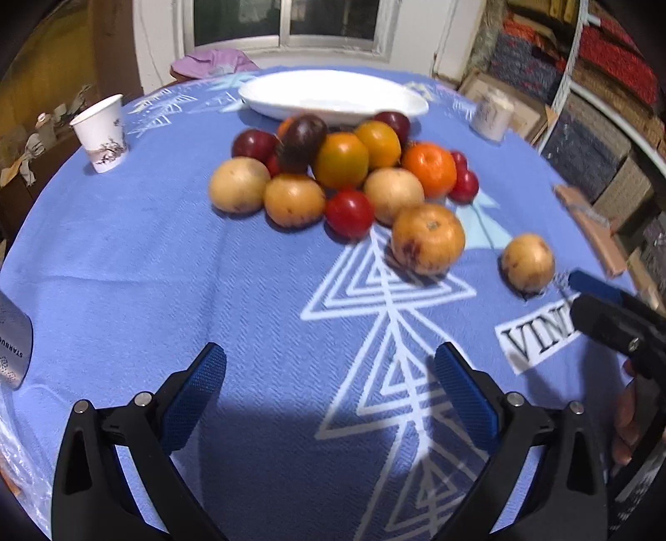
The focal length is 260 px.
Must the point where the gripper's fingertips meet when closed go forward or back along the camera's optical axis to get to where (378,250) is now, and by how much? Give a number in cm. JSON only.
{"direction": "forward", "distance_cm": 3.2}

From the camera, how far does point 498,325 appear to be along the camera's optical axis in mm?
135

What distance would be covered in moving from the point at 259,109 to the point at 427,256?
0.238 metres

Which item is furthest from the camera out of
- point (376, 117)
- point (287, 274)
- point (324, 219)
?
point (376, 117)

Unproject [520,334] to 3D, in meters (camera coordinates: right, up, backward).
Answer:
(0.127, -0.040, -0.131)

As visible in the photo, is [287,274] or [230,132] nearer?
[287,274]

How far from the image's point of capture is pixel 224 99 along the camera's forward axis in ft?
1.048

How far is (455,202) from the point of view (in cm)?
20.4

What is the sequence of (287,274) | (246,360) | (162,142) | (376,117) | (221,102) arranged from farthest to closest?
(221,102) → (162,142) → (376,117) → (287,274) → (246,360)

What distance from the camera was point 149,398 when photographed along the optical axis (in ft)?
0.200

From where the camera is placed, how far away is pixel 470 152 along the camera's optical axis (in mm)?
280

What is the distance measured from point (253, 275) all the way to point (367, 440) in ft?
0.347

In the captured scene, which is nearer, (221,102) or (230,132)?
(230,132)

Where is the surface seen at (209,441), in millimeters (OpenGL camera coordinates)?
(-54, -76, -88)

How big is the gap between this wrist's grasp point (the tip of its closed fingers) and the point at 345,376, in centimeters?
2.3

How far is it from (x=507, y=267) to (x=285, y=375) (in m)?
0.163

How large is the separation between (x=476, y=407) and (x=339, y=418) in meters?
0.059

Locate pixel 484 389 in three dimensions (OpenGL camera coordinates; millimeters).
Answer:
(53, -40, -69)

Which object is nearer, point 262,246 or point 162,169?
point 262,246

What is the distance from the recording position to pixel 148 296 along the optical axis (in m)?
0.126

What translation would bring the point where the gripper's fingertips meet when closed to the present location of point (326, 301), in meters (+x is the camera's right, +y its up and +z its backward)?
(-0.001, 0.020, -0.007)

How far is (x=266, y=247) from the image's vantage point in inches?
6.14

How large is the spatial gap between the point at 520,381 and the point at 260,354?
0.490ft

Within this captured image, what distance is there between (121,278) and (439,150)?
0.834 feet

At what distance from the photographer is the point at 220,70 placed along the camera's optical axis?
738mm

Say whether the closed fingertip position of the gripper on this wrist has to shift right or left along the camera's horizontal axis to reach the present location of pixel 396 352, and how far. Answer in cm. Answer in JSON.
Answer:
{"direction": "right", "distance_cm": 3.4}

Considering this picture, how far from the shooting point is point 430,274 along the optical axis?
139mm
